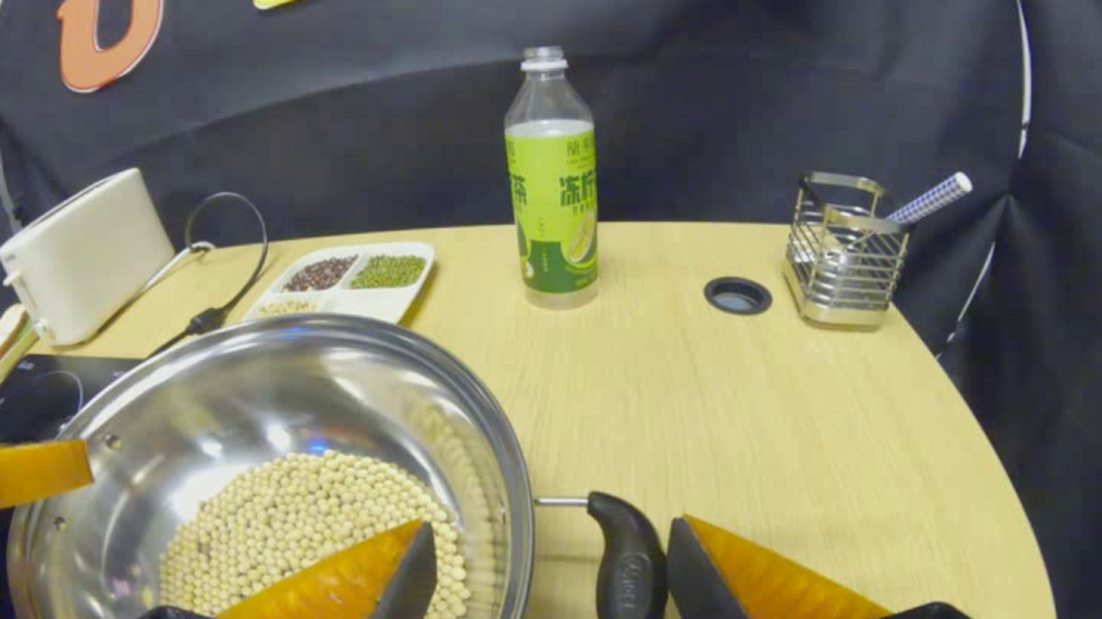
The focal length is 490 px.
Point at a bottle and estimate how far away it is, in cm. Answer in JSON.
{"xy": [550, 122], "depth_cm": 29.5}
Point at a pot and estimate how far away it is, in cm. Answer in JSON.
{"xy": [276, 387], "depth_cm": 24.9}
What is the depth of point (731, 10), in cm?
42.9
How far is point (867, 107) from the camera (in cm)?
47.3
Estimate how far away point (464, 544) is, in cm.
20.0
